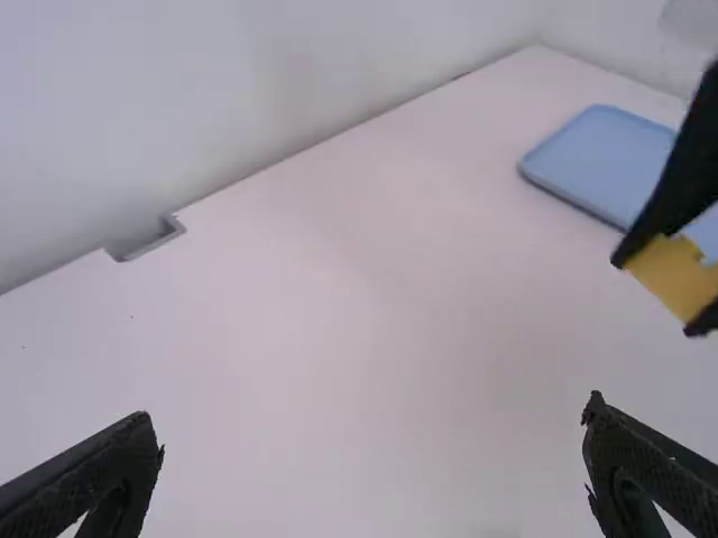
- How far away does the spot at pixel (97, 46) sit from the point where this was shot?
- The spot at pixel (97, 46) sits about 31.7 centimeters away.
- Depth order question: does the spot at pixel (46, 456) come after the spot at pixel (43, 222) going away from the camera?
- no
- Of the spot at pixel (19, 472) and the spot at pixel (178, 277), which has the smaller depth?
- The spot at pixel (19, 472) is closest.
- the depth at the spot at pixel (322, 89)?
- It's about 50.8 centimeters away.
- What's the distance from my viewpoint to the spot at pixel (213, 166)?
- The camera is 45.2 centimeters from the spot at pixel (213, 166).
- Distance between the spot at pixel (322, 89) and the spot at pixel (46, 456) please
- Close to 43.1 centimeters.
